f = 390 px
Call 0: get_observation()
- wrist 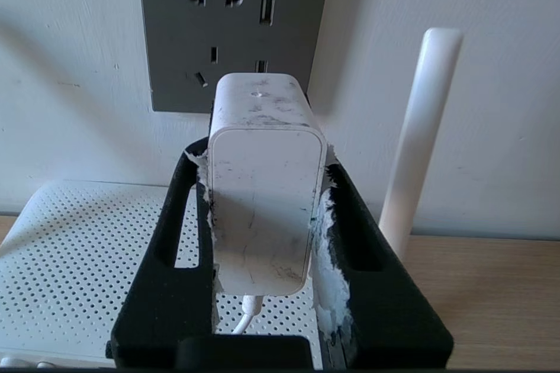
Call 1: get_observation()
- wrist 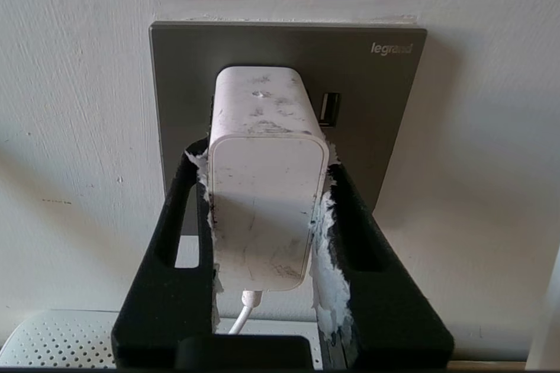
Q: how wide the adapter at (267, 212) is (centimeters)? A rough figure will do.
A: 4
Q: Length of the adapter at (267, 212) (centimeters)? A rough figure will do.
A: 7
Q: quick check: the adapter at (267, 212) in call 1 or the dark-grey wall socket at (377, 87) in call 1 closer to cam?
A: adapter
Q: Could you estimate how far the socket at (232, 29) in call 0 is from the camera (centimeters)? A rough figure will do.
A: 20
